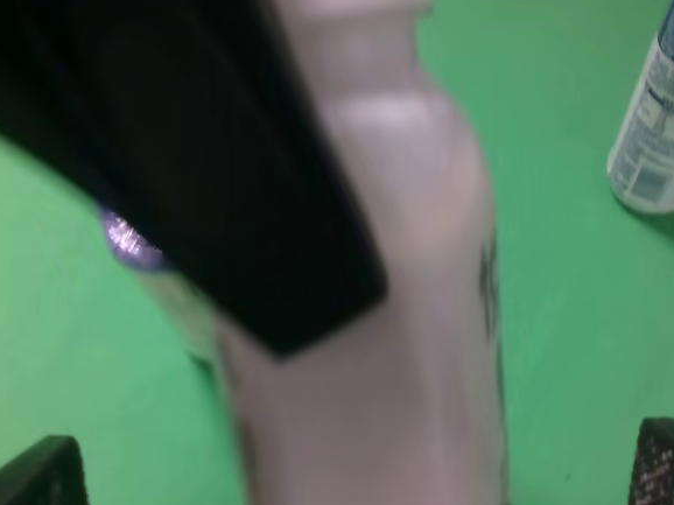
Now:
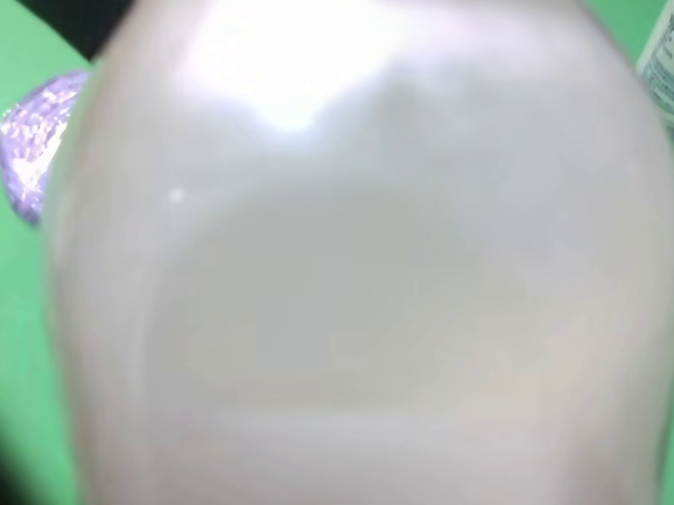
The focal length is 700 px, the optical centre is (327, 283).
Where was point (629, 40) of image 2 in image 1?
[618, 102]
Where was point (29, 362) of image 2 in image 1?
[103, 391]
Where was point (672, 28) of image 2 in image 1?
[647, 90]
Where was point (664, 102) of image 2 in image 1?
[646, 152]
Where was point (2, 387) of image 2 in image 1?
[80, 414]
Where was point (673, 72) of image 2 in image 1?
[651, 127]
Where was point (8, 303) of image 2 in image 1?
[84, 341]
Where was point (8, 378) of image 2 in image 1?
[85, 405]
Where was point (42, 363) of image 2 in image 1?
[114, 392]
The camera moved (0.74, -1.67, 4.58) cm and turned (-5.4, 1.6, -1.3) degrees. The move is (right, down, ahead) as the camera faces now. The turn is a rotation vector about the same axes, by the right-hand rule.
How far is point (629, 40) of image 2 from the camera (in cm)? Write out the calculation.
Match in image 1: (618, 102)
Lens distortion: small
With the camera's turn undone = (618, 102) rotated by (5.4, -1.6, 1.3) degrees = (608, 39)
Parallax in x = 608 - 629 = -21 px
Pixels from centre = 608 - 327 = 281 px
Depth = (focal length * move right - pixels from centre * move ahead) / parallax = (700 * 0.74 - 281 * 4.58) / (-21) = (518 - 1286.98) / (-21) = -768.98 / (-21) = 36.6 cm
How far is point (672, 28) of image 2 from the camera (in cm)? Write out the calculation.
Match in image 1: (647, 90)
Lens distortion: small
With the camera's turn undone = (647, 90) rotated by (5.4, -1.6, 1.3) degrees = (638, 27)
Parallax in x = 638 - 672 = -34 px
Pixels from centre = 638 - 327 = 311 px
Depth = (focal length * move right - pixels from centre * move ahead) / parallax = (700 * 0.74 - 311 * 4.58) / (-34) = (518 - 1424.38) / (-34) = -906.38 / (-34) = 26.7 cm
